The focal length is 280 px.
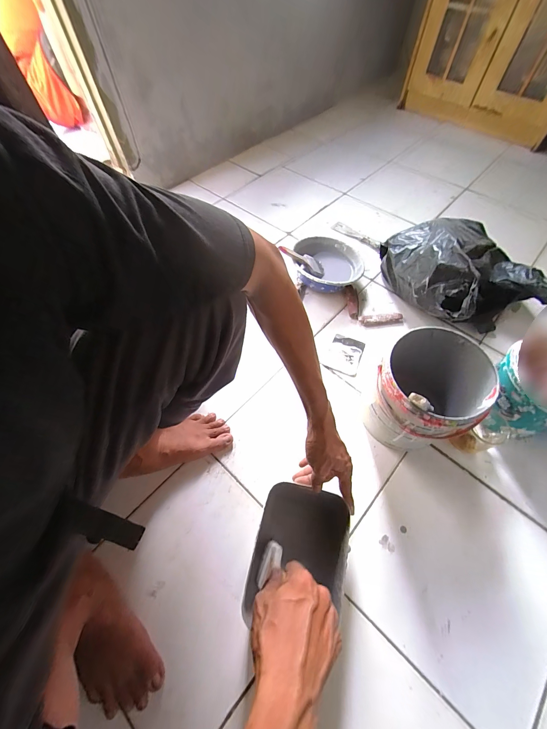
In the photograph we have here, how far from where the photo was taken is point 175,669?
423 millimetres

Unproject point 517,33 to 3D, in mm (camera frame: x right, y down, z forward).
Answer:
(862, -1170, 1005)

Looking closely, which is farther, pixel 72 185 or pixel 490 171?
pixel 490 171

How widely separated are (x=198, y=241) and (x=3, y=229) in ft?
0.402

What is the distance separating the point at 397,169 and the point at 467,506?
1155 mm

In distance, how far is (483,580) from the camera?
0.475 meters

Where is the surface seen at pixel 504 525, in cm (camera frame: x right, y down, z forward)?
(41.9, 29.3, 51.7)

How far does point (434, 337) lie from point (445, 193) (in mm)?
816

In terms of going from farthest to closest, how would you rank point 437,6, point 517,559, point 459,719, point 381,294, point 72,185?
point 437,6 → point 381,294 → point 517,559 → point 459,719 → point 72,185

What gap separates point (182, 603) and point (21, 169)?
0.581 metres

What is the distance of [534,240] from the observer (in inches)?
41.21

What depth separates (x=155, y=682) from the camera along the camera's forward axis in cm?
40.4

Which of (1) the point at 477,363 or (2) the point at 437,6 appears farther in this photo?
(2) the point at 437,6

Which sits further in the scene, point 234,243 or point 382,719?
point 382,719

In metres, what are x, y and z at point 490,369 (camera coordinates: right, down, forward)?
(0.358, 0.009, 0.470)

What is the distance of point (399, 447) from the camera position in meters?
0.569

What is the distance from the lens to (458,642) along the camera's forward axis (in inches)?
17.16

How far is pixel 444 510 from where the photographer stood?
0.530 m

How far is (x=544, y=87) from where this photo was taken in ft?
3.403

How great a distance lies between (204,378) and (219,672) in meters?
0.449

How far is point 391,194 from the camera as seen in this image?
1033mm

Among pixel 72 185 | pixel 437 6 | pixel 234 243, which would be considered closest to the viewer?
pixel 72 185

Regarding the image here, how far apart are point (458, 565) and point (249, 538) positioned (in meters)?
0.361
